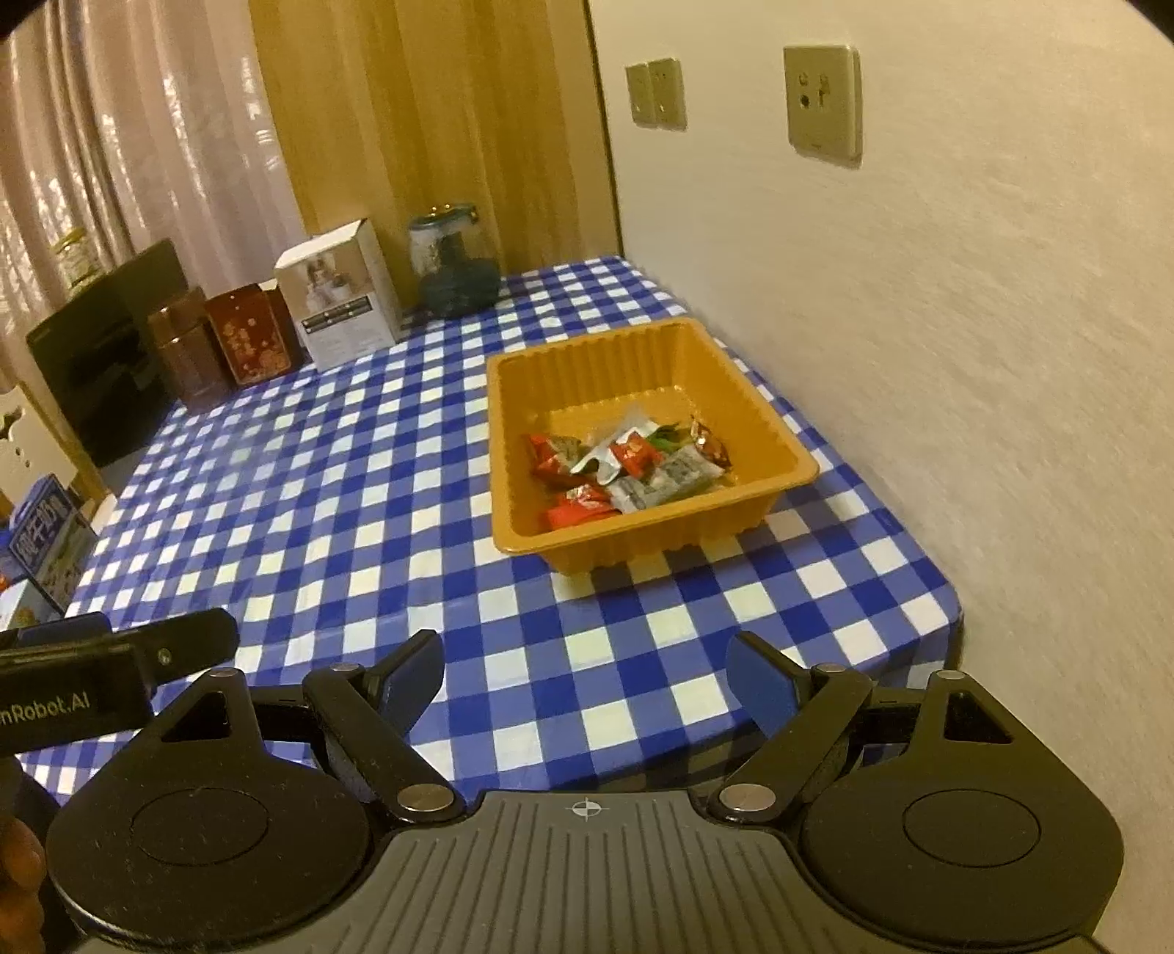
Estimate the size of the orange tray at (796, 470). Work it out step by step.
True size ~ 22.0 cm
Opposite edges: (490, 475), (782, 416)
Apparent size = sqrt((782 - 490)**2 + (475 - 416)**2) = 298 px
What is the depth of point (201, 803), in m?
0.046
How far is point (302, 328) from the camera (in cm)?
70.9
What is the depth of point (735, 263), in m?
0.528
